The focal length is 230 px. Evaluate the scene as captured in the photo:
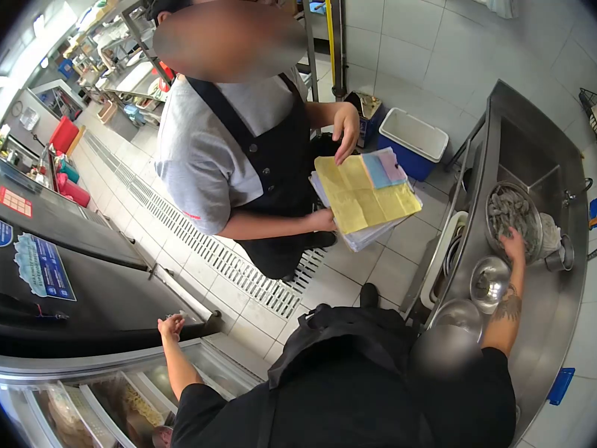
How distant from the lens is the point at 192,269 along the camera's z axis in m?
1.646

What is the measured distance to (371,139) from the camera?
1.546m

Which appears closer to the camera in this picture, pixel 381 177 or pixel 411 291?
pixel 381 177

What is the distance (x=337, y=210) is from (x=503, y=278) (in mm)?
632

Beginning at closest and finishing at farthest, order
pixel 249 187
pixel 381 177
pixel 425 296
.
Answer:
pixel 249 187, pixel 381 177, pixel 425 296

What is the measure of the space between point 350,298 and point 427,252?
22.88 inches

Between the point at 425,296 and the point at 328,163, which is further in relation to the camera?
the point at 425,296

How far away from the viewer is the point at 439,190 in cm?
147.3

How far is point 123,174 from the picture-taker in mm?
2156

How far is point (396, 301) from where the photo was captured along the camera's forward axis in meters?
1.300

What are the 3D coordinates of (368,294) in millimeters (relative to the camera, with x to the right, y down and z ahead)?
(442, 447, 1371)

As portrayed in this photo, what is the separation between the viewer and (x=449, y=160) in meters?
1.357

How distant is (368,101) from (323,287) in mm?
1299

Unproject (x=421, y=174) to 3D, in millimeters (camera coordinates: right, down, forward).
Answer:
(885, -367, 1477)

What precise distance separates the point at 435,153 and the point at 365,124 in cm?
53.9

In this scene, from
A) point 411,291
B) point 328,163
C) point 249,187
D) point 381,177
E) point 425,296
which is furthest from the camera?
point 411,291

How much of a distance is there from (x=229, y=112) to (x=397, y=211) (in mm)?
516

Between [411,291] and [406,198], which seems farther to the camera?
[411,291]

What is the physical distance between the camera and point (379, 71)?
3.872ft

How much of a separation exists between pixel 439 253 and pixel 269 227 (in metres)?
0.809

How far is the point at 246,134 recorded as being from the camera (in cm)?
37.7

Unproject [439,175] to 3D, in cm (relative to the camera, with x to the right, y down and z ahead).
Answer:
(102.5, -36.1, 143.9)

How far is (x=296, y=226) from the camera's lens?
566mm
